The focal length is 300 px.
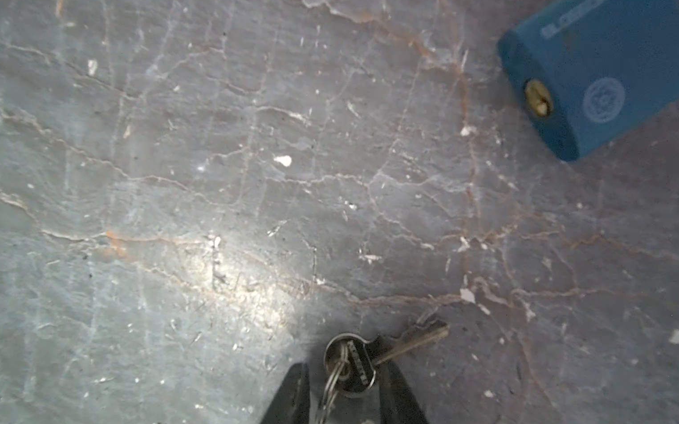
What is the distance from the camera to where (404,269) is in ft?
0.317

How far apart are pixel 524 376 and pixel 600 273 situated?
39 mm

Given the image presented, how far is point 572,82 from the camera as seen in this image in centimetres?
7.5

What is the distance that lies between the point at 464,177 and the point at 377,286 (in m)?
0.043

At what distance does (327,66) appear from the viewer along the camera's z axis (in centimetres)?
9.4

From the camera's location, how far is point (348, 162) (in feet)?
0.315

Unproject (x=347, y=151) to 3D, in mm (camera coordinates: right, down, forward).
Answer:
(3, -18, 96)

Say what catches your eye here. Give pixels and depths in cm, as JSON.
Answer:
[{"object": "blue padlock", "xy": [597, 61], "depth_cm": 7.4}, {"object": "small silver key", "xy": [356, 370], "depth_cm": 9.9}]

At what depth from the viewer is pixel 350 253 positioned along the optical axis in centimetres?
9.8

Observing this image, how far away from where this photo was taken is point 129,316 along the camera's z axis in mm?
108

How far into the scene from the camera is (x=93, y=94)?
0.337 feet

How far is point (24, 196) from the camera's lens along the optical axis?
108 mm

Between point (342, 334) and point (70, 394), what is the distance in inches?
4.15

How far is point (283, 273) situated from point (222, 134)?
0.156 feet

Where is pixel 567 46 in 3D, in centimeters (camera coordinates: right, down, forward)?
(5.8, -3.9, 7.5)
